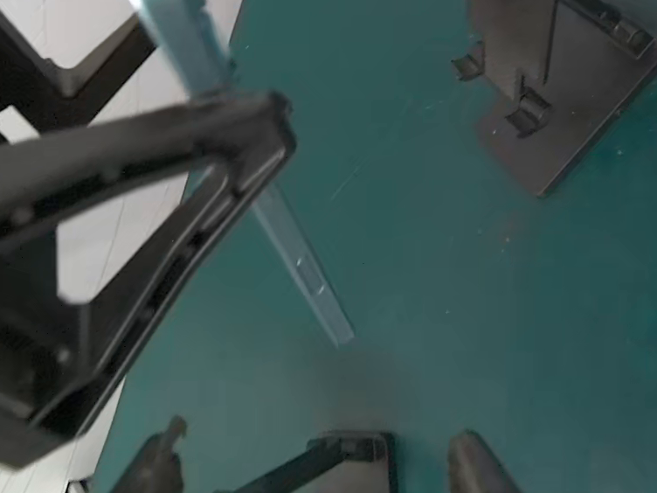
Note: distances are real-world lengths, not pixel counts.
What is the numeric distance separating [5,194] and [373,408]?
38.4 centimetres

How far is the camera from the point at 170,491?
9.8cm

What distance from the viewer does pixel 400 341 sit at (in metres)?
0.443

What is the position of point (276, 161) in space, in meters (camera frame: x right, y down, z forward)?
(-0.010, -0.016, 0.114)

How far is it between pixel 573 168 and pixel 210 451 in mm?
403

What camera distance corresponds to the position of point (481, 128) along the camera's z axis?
15.94 inches

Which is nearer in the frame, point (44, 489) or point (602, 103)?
point (602, 103)

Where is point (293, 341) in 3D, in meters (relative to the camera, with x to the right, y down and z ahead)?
(-0.029, 0.070, 0.522)

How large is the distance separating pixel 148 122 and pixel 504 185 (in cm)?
33.1

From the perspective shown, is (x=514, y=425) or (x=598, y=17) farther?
(x=514, y=425)

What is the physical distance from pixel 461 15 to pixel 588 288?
0.692 ft

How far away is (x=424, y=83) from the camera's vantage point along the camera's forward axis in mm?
455

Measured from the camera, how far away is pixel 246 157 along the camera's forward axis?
111mm

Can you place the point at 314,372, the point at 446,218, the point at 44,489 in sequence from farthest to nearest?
the point at 44,489
the point at 314,372
the point at 446,218

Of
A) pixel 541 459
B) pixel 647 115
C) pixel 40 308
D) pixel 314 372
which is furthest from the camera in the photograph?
pixel 314 372

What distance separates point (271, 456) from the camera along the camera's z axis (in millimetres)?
522

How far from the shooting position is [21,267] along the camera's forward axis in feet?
0.396

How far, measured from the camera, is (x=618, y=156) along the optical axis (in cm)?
34.7

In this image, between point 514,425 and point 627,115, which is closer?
point 627,115

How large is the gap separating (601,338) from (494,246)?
0.269 ft

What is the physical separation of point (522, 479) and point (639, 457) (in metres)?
0.067

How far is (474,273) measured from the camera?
1.333ft

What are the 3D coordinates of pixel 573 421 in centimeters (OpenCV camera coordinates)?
(13.5, 8.6, 35.3)
